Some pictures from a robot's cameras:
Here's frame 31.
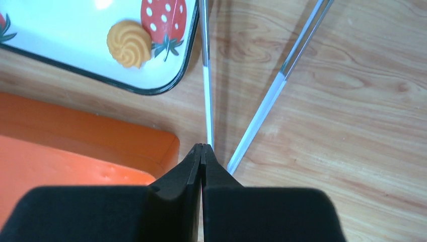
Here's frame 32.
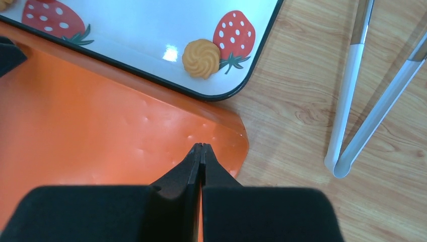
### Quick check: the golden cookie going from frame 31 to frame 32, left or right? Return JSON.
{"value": "right"}

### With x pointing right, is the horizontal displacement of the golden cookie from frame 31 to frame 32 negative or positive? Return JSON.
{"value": "positive"}

